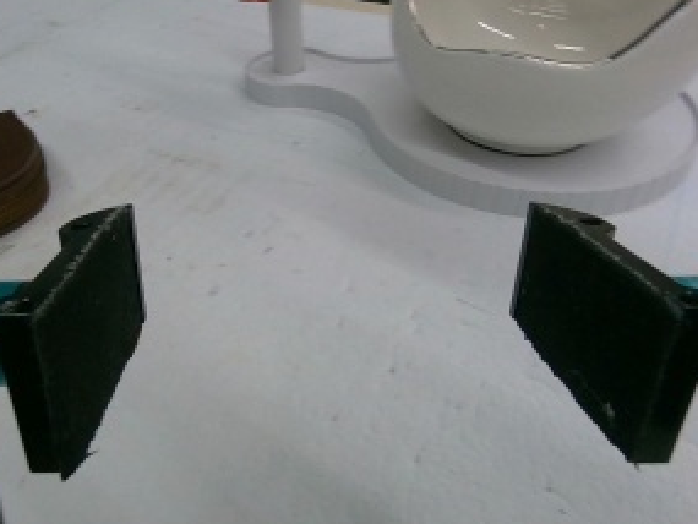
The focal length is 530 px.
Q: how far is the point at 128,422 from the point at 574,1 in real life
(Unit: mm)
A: 295 mm
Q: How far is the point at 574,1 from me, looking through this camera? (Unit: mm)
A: 293 mm
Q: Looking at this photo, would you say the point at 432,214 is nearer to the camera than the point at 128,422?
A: no
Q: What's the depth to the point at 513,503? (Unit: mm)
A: 159 mm
